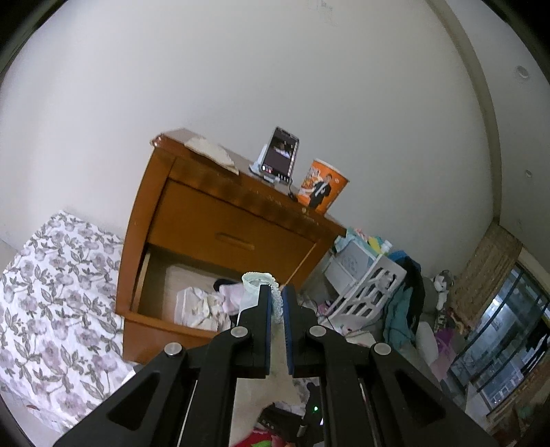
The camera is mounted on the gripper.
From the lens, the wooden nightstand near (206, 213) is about 15.9in away.
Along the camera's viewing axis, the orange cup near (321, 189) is 19.3in out.
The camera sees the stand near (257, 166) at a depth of 17.3in.
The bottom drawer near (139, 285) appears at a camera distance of 12.8in.
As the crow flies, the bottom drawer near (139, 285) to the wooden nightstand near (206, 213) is 7.7in.
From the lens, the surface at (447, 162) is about 40.5in away.
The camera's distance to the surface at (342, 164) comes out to 33.1in.
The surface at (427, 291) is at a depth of 64.0in.
